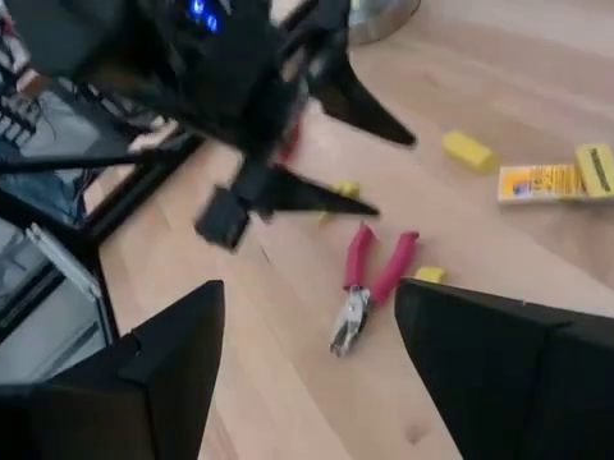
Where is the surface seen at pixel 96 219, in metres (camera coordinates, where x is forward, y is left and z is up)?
(0.687, 0.362, 0.019)

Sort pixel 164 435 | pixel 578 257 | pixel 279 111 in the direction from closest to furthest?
pixel 164 435
pixel 279 111
pixel 578 257

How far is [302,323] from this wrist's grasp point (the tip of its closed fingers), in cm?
31.9

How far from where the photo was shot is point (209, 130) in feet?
0.842

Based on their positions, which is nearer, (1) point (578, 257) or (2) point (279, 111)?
(2) point (279, 111)

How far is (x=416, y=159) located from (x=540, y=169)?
0.118 meters

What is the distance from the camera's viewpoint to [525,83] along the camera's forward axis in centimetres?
43.5

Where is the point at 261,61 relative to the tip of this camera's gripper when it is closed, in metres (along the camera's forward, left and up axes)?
(0.127, 0.029, 0.115)

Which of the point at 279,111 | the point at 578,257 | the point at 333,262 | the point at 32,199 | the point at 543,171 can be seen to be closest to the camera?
the point at 279,111

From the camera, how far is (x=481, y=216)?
1.274 ft

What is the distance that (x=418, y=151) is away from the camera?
1.498ft

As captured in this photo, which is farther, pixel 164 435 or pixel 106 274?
pixel 106 274

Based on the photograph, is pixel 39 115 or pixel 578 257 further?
pixel 39 115

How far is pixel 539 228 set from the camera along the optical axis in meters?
0.360

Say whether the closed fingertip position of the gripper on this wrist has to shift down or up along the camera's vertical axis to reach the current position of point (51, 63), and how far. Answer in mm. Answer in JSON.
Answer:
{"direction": "up", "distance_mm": 100}

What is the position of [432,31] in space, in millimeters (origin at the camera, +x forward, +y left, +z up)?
(537, -159, 253)

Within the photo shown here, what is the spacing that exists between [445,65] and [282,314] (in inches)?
13.60

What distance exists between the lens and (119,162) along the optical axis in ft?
2.040

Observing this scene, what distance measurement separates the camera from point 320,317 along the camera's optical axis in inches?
16.28

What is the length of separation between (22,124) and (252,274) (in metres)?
1.706

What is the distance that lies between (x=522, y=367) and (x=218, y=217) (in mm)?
191

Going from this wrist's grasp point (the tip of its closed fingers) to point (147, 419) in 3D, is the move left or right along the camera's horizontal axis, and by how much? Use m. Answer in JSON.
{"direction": "left", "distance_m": 0.025}

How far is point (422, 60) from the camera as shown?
1.711 feet

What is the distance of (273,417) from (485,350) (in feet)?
1.155

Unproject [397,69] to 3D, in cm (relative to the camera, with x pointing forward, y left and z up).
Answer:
(53.5, -11.4, 20.4)

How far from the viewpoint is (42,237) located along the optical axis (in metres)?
0.599

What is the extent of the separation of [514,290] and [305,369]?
0.195 m
